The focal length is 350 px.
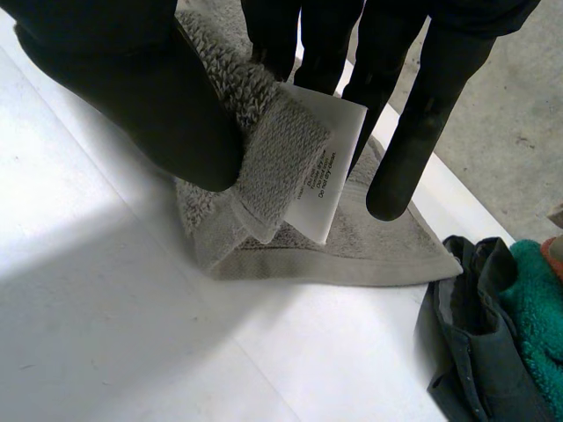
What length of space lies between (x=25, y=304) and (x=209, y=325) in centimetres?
7.4

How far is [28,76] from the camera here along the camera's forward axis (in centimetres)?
18.3

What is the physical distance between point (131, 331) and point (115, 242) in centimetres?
4.2

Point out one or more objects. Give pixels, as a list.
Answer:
- care label [325,176]

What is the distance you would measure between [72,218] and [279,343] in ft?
0.382

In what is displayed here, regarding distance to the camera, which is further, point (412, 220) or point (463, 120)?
point (463, 120)

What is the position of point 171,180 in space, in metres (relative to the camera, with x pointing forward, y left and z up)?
(0.198, 0.061, 0.016)

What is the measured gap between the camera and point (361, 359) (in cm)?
20.8

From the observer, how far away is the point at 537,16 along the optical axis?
18.43 inches

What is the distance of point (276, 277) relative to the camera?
0.668ft

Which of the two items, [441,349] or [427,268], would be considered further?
[427,268]

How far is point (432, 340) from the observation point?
258mm

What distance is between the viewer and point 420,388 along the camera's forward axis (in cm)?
22.1

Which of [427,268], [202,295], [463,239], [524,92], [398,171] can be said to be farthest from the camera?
[524,92]

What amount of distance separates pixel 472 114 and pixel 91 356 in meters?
0.605

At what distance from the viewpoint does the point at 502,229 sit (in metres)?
0.575

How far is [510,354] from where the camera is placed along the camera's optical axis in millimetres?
197

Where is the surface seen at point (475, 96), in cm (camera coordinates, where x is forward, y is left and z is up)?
(54.1, -31.0, 17.6)
